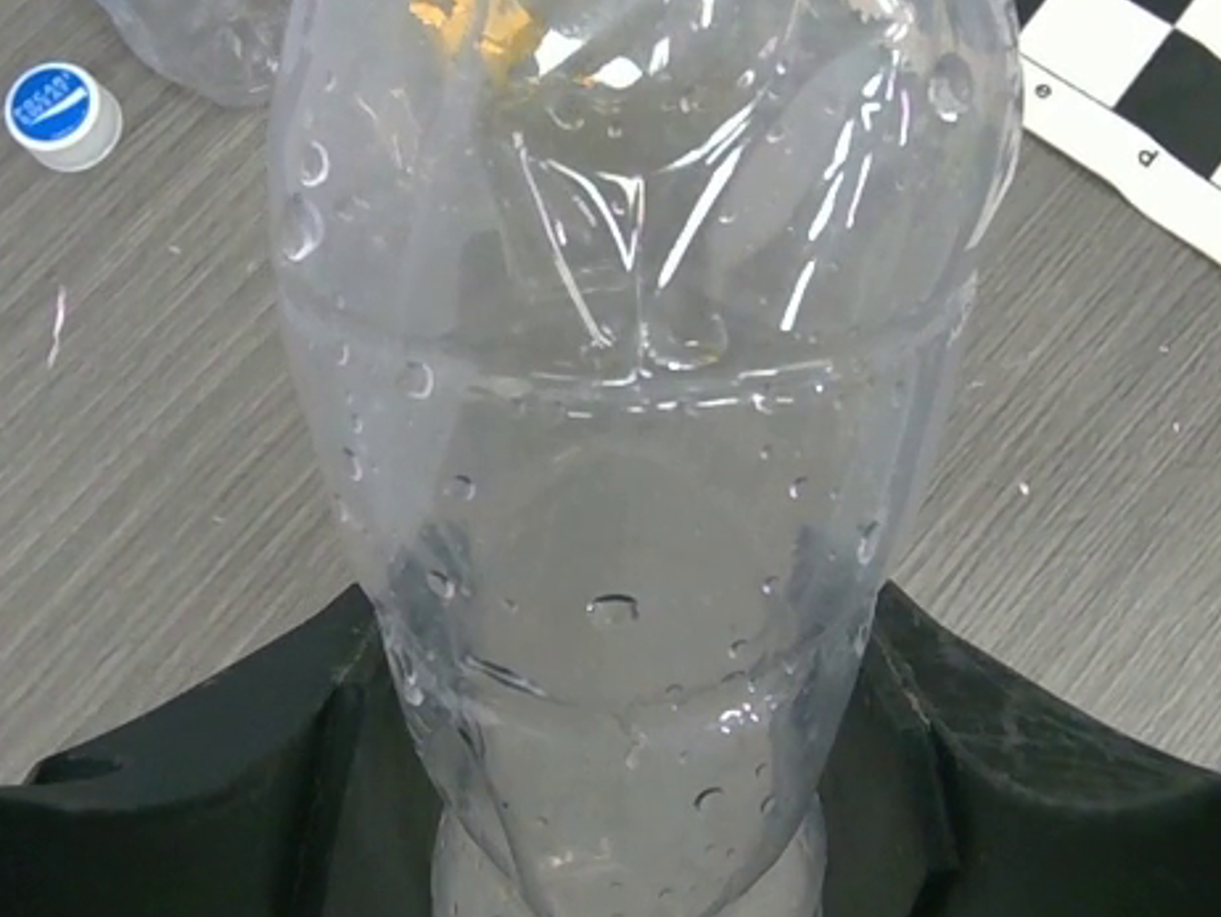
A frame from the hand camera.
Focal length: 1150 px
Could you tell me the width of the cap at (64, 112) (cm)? 3.3 cm.
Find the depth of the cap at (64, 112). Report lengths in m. 0.344 m.
